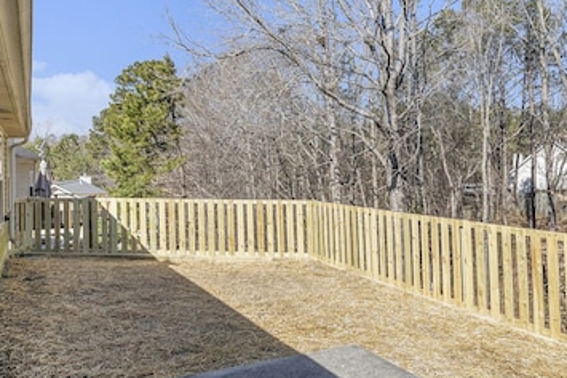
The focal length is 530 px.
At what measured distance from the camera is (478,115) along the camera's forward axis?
13371 mm

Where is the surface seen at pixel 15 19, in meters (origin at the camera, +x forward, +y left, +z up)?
(2.90, 1.40, 0.89)

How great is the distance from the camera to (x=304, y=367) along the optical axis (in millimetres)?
3944

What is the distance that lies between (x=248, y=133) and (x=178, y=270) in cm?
592

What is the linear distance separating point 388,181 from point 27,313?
4.77m

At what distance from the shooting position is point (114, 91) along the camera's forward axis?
941 inches

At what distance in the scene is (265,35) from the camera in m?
7.56

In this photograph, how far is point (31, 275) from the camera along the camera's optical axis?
806 cm

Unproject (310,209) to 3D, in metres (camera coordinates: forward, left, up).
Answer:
(8.71, -0.47, -0.34)

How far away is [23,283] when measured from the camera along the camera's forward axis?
7477 millimetres

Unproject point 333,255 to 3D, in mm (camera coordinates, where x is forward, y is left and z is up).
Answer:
(8211, -793, -1051)

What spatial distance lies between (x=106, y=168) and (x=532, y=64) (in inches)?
630

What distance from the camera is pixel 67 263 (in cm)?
907

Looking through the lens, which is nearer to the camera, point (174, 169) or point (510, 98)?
point (510, 98)

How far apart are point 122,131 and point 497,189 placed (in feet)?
46.3

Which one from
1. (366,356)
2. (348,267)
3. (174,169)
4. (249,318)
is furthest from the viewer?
(174,169)

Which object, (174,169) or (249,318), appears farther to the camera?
(174,169)

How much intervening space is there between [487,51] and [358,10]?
5.72 m

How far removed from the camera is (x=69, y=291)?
7025 millimetres

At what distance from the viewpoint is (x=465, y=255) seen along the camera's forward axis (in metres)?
5.33

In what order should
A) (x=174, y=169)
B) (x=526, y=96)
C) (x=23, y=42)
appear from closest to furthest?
(x=23, y=42)
(x=526, y=96)
(x=174, y=169)

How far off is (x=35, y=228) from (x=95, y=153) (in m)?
24.5

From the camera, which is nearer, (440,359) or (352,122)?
(440,359)
